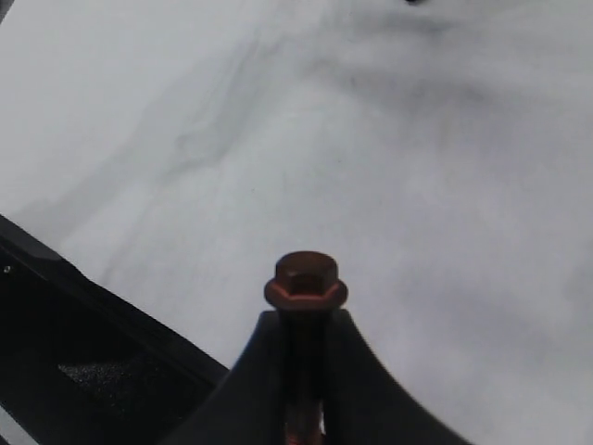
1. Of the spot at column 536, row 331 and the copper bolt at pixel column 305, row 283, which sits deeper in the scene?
The more distant is the spot at column 536, row 331.
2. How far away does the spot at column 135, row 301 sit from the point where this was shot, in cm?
Roughly 41 centimetres from the viewpoint.
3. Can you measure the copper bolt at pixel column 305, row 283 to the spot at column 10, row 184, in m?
~0.54 metres
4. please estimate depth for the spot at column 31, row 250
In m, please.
Roughly 0.48 metres.
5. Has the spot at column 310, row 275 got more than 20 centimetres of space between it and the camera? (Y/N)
N
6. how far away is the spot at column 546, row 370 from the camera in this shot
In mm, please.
Looks like 289 millimetres.
